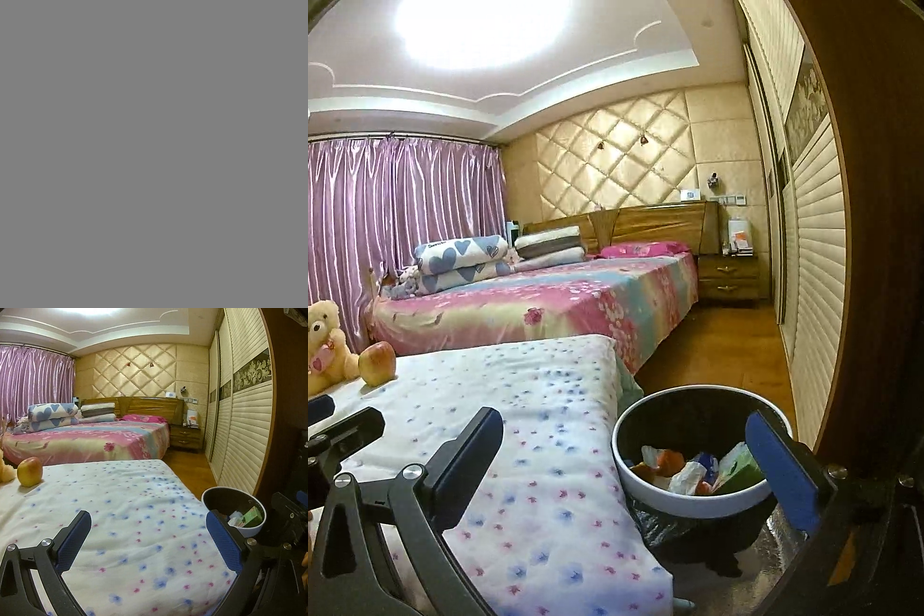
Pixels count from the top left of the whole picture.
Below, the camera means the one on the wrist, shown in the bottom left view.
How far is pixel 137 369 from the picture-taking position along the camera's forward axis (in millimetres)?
2404

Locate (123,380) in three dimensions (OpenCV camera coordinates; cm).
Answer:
(-59.3, -161.2, 253.1)

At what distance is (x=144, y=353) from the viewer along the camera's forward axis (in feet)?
7.397

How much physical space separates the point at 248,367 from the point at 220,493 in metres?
0.822

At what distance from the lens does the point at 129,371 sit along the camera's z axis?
8.020 feet

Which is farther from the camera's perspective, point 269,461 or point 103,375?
point 103,375

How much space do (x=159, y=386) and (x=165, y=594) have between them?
9.075 ft

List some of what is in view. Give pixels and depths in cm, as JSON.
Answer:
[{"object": "apple", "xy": [29, 471], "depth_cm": 28.7}, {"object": "white quilt", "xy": [110, 509], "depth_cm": 25.2}, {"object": "slatted wardrobe", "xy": [246, 440], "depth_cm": 80.2}, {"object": "green carton", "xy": [251, 516], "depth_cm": 30.6}, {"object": "bed", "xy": [99, 440], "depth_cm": 77.3}]

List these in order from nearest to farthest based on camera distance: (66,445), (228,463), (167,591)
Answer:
(167,591)
(66,445)
(228,463)

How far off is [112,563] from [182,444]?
91.77 inches

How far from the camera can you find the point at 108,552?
15.5cm

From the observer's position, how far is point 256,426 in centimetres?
64.9

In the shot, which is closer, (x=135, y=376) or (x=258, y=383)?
(x=258, y=383)

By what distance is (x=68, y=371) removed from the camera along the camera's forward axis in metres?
2.454

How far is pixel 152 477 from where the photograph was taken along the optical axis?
1.272ft

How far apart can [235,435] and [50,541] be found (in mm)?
1189

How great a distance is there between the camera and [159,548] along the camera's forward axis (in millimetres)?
166

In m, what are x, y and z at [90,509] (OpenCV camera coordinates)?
(-0.117, 0.087, 0.245)
